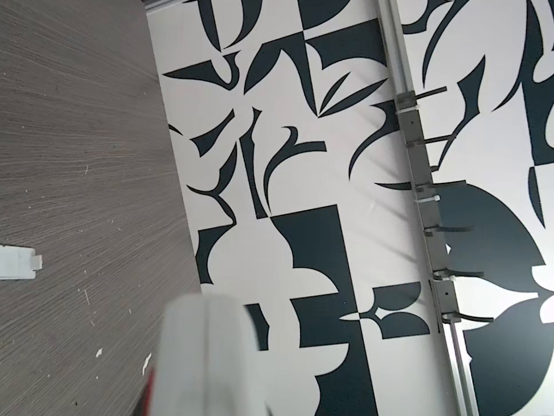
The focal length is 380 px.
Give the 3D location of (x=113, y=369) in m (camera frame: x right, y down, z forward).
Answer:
(-0.183, 0.168, 0.406)

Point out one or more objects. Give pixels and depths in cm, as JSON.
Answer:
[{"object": "small white plastic lid", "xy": [7, 263], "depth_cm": 27.3}]

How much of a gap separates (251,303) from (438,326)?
13.89 inches

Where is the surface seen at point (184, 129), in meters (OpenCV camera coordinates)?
(-0.201, -0.159, 0.798)

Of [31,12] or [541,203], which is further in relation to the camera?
[541,203]

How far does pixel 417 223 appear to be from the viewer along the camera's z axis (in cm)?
79.6

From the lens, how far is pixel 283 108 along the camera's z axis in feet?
2.570

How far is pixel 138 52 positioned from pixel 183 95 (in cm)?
16.1

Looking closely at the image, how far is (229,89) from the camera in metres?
0.783

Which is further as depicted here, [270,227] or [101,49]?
[270,227]

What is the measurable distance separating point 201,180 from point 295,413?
1.653 ft

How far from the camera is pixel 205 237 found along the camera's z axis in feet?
2.701

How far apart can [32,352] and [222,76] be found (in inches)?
24.48

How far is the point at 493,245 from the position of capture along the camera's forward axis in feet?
2.610

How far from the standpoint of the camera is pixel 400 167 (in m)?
0.786

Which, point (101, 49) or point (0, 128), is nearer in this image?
point (0, 128)

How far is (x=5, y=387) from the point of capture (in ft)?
0.850

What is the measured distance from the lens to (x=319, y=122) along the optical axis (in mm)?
783
